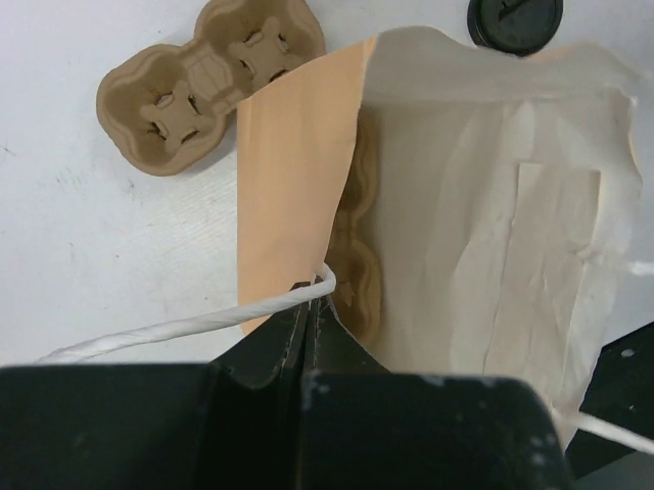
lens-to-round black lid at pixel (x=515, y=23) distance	38.8 centimeters.
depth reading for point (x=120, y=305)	44.7 centimeters.
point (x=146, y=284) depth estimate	44.4 centimeters.
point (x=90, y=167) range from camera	42.4 centimeters.
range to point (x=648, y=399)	46.9 centimeters.
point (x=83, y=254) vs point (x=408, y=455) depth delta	40.9 centimeters.
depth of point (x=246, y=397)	4.3 centimeters.
